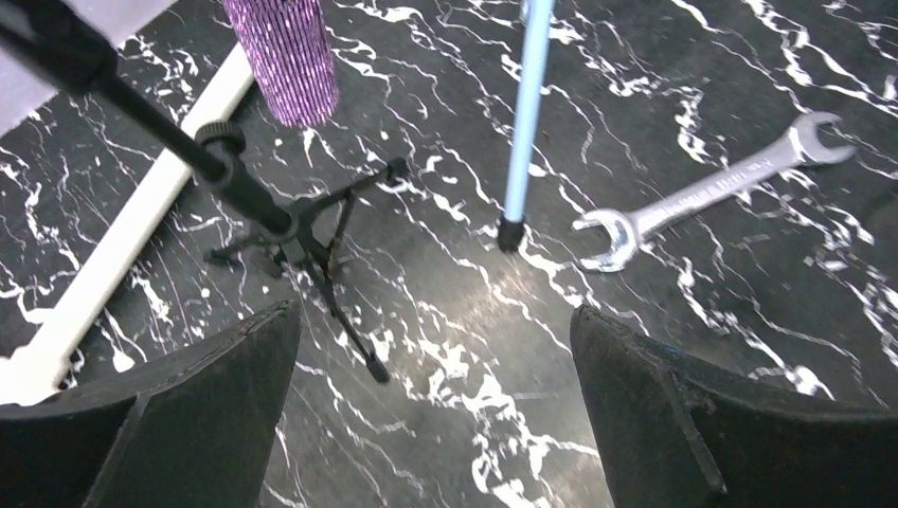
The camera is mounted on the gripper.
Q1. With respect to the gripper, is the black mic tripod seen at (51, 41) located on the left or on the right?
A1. Left.

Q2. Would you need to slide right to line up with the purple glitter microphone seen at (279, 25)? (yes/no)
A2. No.

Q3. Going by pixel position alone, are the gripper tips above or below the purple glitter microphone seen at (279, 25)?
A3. Below.

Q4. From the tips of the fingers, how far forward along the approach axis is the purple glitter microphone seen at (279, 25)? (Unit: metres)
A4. 0.103 metres.

